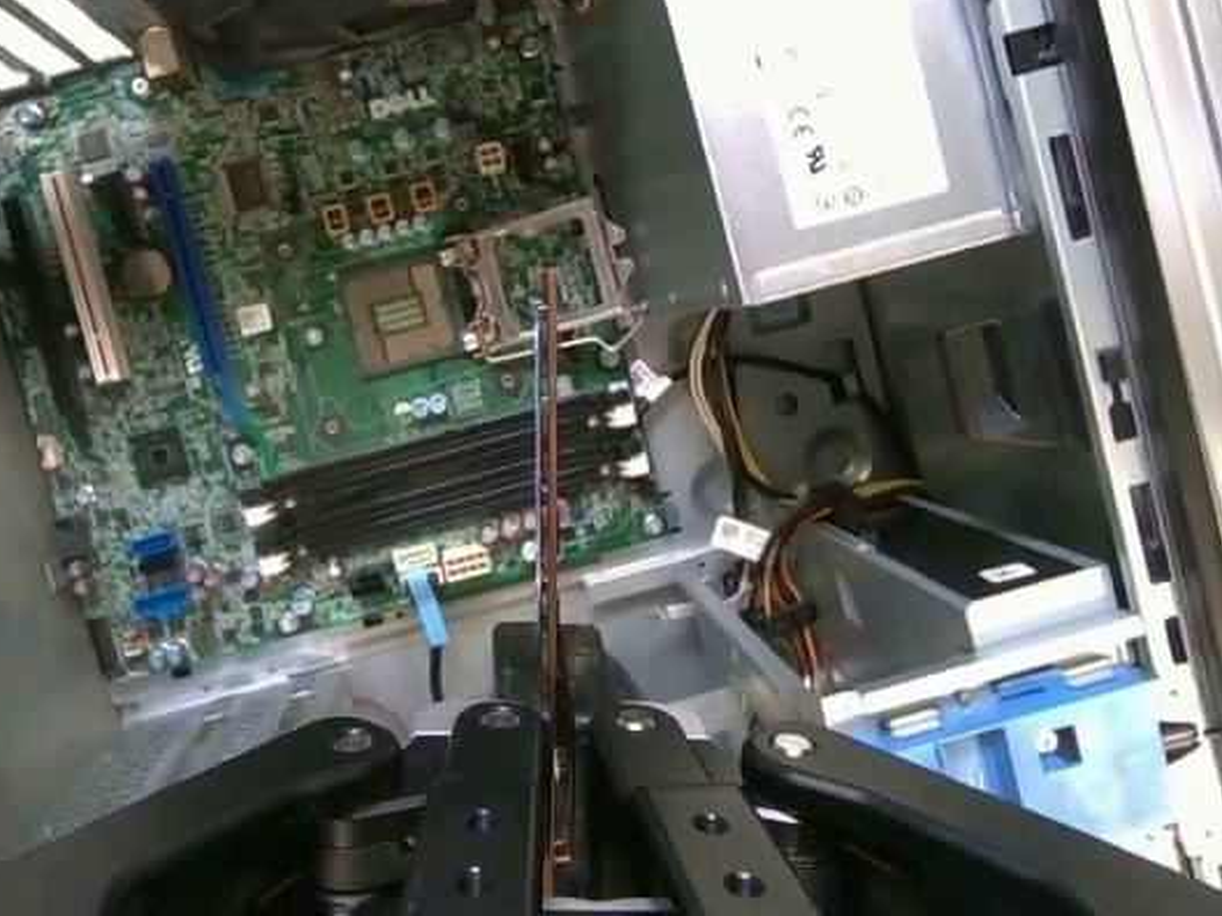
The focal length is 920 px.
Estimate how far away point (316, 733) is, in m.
0.108
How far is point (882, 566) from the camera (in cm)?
29.1
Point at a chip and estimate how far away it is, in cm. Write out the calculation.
Pixel: (397, 307)
Endpoints: (388, 268), (412, 365)
Apparent size = √((412 − 388)² + (365 − 268)²) = 100 px
Physical size ≈ 4.1 cm
Depth = focal length × physical size ÷ apparent size = 920 × 4.1 ÷ 100 = 37.7 cm
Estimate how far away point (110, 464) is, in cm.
37.6
